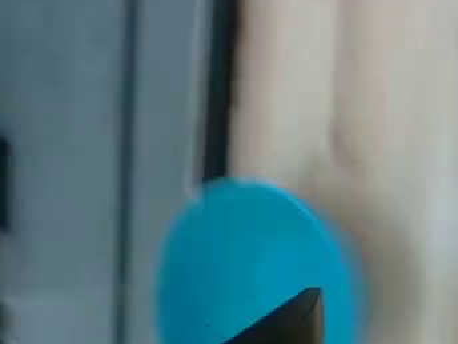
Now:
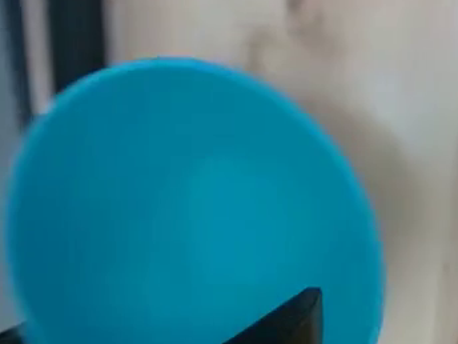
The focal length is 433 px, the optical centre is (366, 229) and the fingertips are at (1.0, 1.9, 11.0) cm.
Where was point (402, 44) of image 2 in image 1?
[403, 163]
